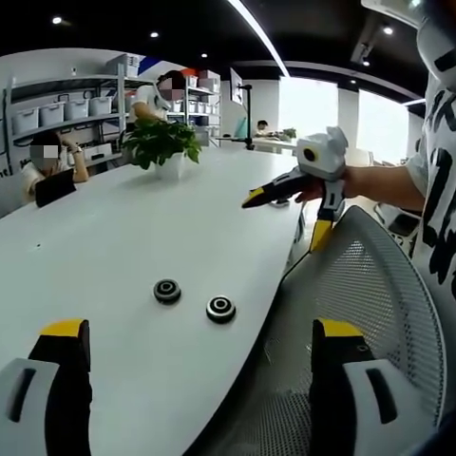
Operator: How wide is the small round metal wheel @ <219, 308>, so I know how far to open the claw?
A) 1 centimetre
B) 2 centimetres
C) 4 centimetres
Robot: C
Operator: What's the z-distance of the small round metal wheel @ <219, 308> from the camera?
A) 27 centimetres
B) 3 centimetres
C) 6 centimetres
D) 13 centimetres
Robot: A
